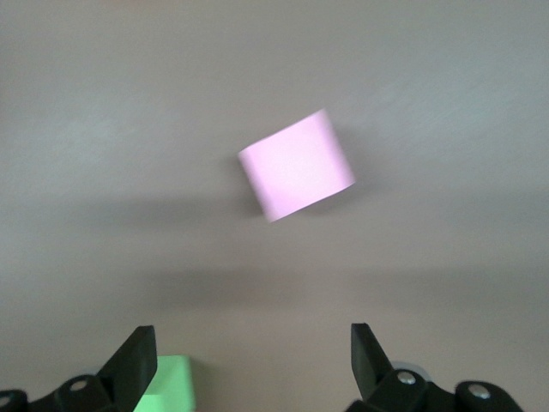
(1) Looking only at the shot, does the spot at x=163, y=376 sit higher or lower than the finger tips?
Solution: Lower
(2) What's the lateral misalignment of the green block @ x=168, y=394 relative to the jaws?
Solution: 80 mm left
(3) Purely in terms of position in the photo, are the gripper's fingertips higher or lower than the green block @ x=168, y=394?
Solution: Higher
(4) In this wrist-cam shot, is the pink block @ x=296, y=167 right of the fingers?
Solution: Yes
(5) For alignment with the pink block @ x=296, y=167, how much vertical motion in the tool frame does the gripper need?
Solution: 79 mm up
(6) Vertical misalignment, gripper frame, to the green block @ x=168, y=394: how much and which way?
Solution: 111 mm down
